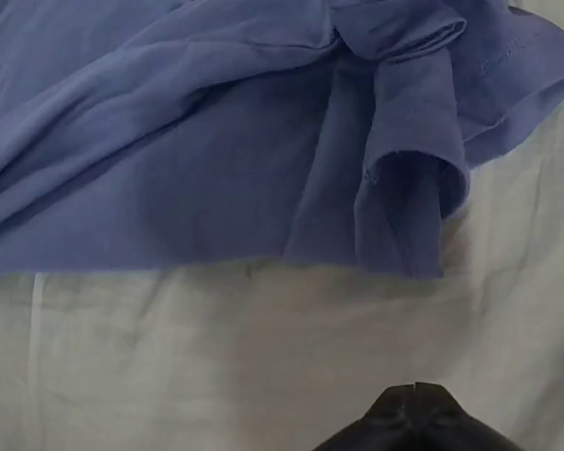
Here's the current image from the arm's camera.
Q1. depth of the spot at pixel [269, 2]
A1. 163 millimeters

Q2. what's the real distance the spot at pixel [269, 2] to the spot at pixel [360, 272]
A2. 118 millimeters

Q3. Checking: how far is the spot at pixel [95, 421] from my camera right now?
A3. 183 millimeters

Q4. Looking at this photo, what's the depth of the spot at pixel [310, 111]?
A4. 157 millimeters

